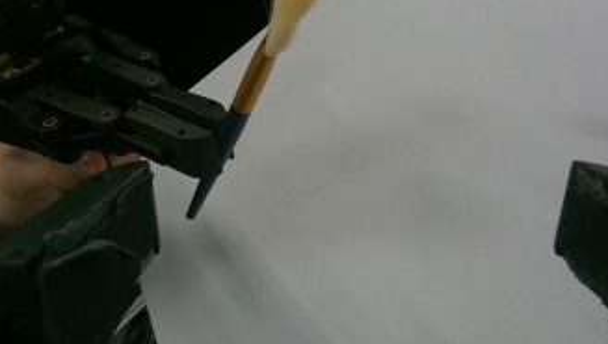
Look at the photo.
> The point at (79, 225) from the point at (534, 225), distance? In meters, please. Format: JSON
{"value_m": 0.209}
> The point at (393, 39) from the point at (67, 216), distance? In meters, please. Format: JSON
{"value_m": 0.358}
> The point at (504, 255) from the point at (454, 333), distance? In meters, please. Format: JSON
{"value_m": 0.047}
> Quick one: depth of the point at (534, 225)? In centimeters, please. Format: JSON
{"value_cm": 20.5}
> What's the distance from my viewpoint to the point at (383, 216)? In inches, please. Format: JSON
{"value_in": 10.1}
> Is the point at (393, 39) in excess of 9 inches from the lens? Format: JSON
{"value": true}
